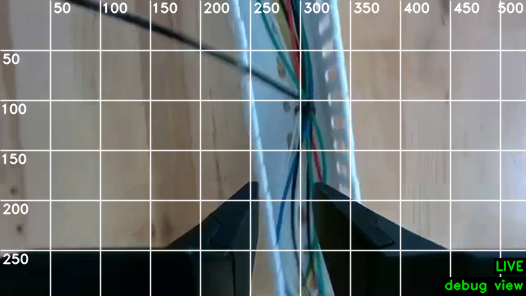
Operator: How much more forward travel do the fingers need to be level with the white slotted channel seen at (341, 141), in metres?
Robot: 0.071 metres
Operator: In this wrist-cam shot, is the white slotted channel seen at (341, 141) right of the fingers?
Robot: yep
